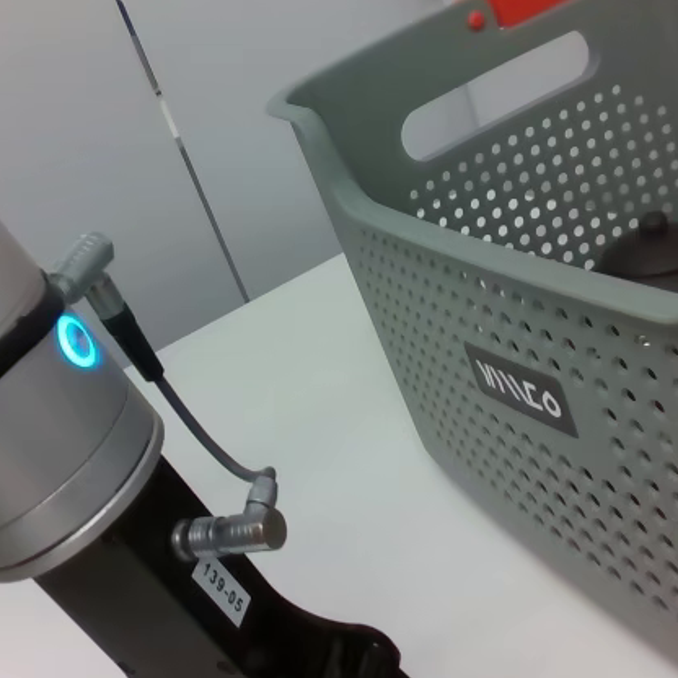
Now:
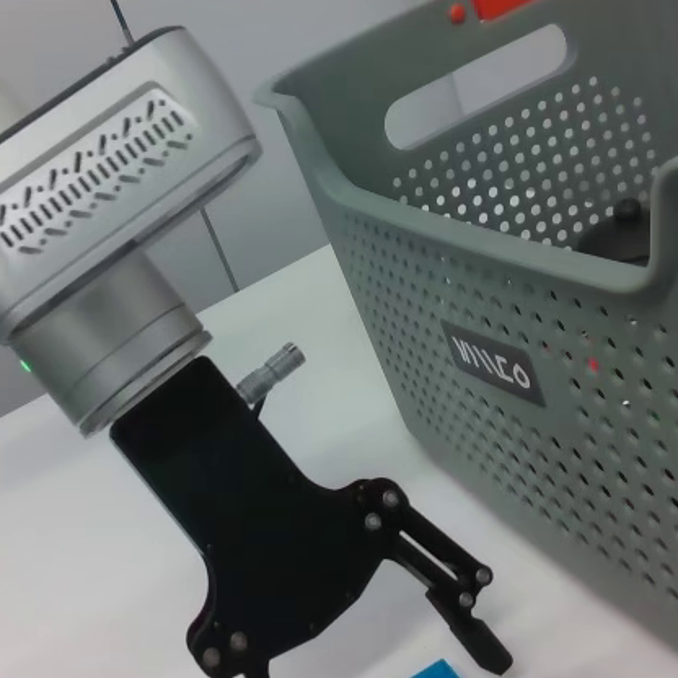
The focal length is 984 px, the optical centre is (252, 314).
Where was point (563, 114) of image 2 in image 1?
[585, 124]
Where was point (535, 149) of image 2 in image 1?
[556, 159]
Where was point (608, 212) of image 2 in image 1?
[632, 224]
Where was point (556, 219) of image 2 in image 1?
[578, 231]
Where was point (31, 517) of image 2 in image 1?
hidden
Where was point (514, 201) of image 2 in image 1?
[534, 213]
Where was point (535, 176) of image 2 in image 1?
[556, 188]
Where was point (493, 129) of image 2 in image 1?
[512, 139]
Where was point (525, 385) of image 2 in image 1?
[556, 414]
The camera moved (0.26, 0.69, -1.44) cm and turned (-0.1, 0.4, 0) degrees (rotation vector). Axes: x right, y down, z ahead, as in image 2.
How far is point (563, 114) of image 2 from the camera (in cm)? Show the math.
Same point in image 1: (585, 124)
Lens distortion: small
Corrected for the turn = (585, 124) rotated by (0.1, -0.4, 0) degrees = (577, 123)
Disparity in x = 577 − 563 = 14 px
Pixels from centre = 577 − 252 = 325 px
Depth = (focal length × move right − pixels from centre × move ahead) / disparity = (984 × 0.26 − 325 × (-1.44)) / 14 = (255.84 − (-468)) / 14 = 723.84 / 14 = 51.7 cm
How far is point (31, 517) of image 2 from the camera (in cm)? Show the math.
Same point in image 1: hidden, so can't triangulate
Depth by eye ≈ 57.3 cm
